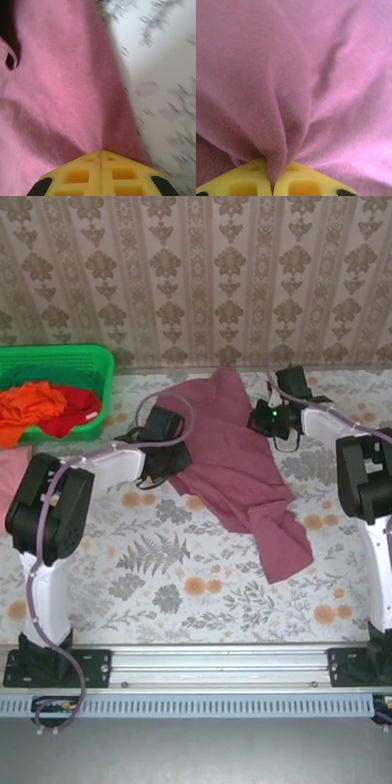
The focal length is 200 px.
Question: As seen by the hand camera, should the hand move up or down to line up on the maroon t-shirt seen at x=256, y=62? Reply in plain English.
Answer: Shift up, then it points at the maroon t-shirt seen at x=256, y=62.

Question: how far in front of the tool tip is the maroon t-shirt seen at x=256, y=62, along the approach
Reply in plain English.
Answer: Approximately 2.4 cm.

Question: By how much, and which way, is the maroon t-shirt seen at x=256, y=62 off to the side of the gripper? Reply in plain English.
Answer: Close to 0.8 cm left.

